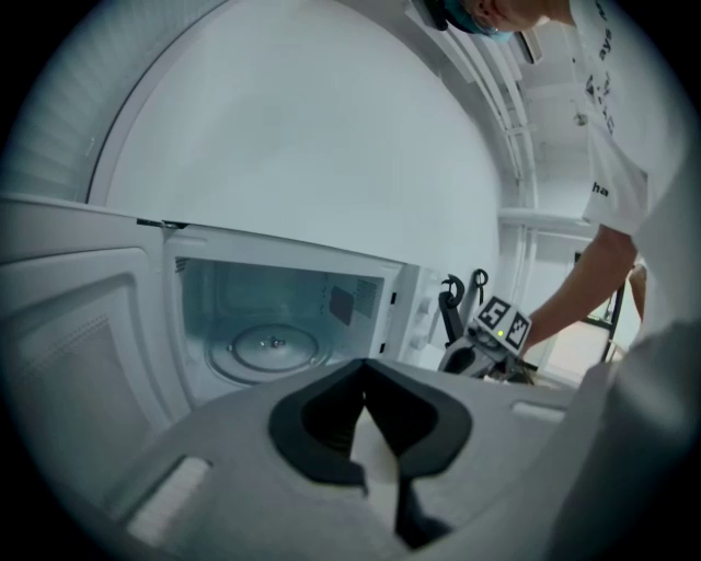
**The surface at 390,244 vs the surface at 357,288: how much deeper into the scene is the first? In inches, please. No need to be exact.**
~16 in

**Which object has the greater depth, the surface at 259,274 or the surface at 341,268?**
the surface at 259,274

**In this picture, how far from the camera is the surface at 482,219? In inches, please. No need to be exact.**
~58 in

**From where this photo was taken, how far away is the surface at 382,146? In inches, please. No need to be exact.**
~24 in

